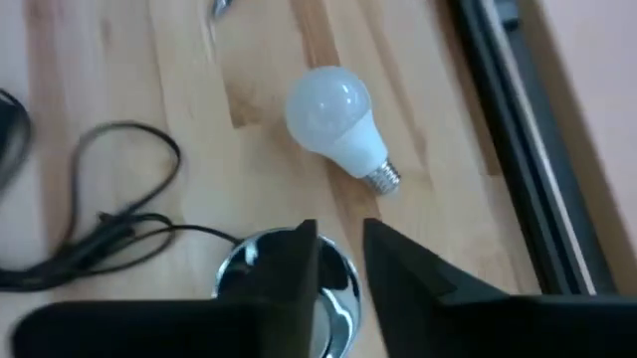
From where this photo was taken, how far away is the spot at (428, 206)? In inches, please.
9.5

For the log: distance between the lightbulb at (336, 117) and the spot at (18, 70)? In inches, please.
9.4

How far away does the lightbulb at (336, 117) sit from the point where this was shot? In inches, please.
7.9

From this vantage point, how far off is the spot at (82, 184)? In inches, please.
8.9

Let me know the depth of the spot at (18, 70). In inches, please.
9.4

